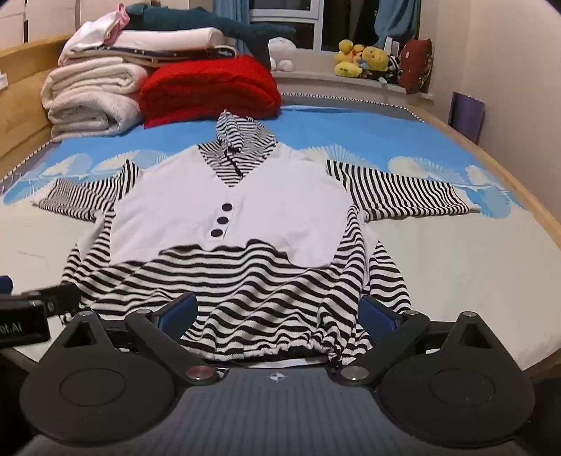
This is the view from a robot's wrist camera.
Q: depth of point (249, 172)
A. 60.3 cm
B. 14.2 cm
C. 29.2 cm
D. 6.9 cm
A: A.
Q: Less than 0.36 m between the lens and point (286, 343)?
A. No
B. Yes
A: B.
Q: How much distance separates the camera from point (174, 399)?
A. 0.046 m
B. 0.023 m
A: A.
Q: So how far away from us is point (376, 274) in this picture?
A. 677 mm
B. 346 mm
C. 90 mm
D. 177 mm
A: B.
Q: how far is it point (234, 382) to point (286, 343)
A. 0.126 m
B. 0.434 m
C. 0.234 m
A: C.
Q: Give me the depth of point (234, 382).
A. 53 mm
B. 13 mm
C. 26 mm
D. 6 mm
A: A.
